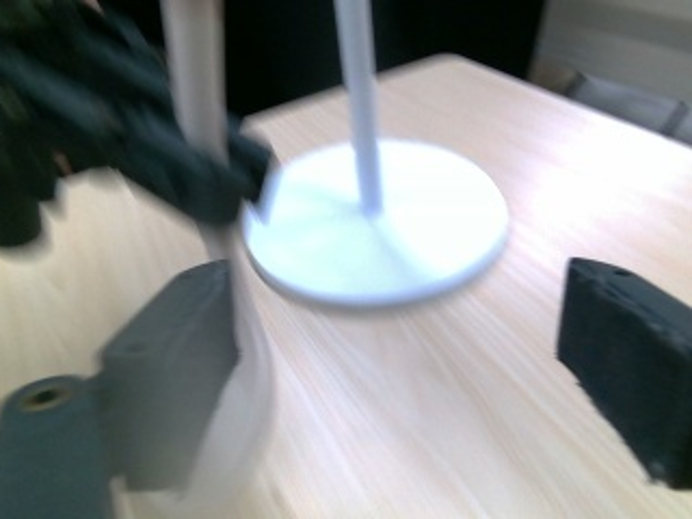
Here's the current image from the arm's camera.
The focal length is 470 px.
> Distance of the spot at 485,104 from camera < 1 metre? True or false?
true
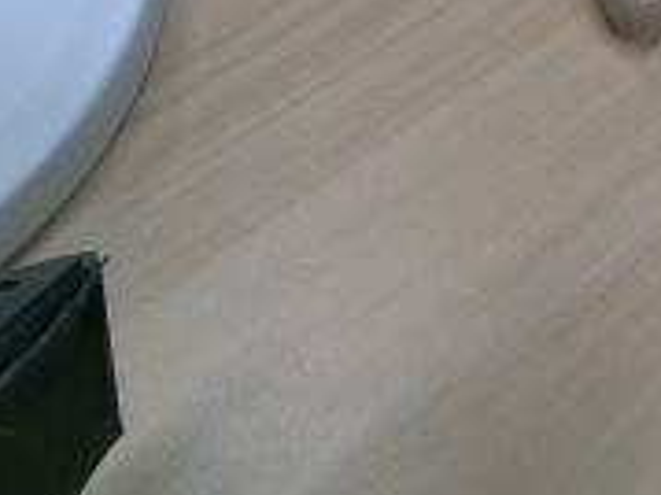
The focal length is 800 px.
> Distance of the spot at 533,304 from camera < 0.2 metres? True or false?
true
